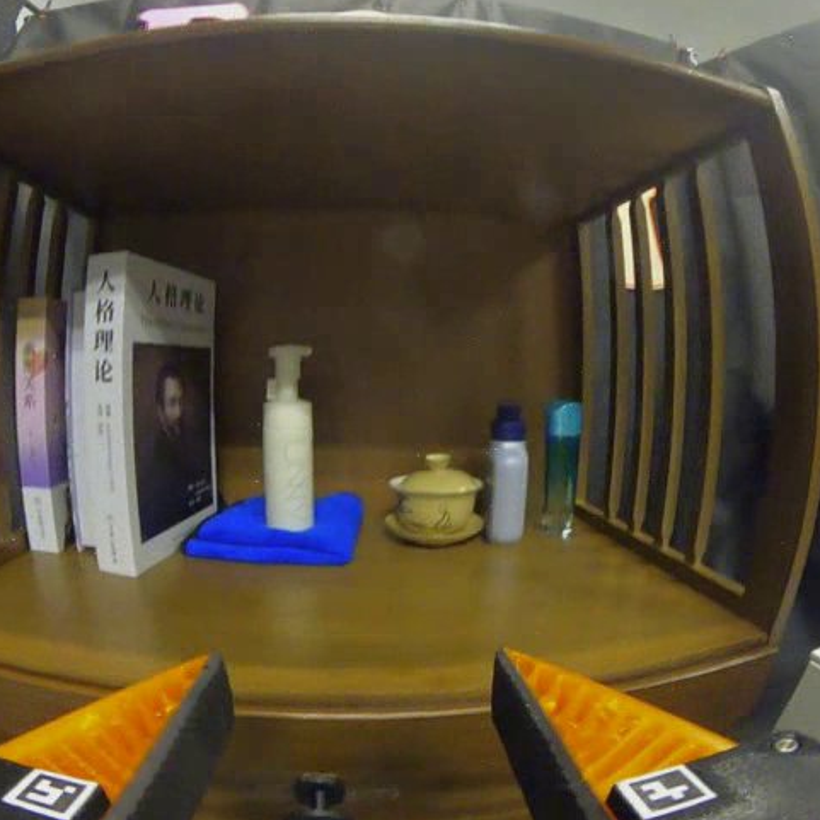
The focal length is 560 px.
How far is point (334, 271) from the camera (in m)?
0.556
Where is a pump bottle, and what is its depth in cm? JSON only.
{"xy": [287, 437], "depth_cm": 46.0}
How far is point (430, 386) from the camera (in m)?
0.574
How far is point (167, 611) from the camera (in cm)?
32.5
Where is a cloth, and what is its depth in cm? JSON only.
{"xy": [266, 544], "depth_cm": 42.7}
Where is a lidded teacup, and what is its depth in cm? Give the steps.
Position in the image: (433, 496)
Opposite edges: (393, 497), (477, 501)
Apparent span = sqrt((477 - 393)^2 + (501 - 497)^2) = 84 px
Real span ≈ 7.0 cm
Depth = focal length * real span / apparent span = 560 * 7.0 / 84 = 46.7 cm
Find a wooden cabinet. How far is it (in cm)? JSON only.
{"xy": [345, 641], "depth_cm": 29.6}
